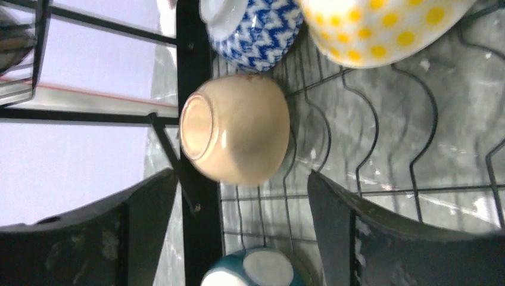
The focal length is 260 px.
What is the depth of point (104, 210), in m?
0.09
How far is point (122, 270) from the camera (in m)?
0.09
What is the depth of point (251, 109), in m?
0.21
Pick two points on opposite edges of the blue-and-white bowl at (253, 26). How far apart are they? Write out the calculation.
Physical size ≈ 8.0 cm
Edges: (209, 35), (295, 35)
Size in the image = 295 - 209 = 86 px
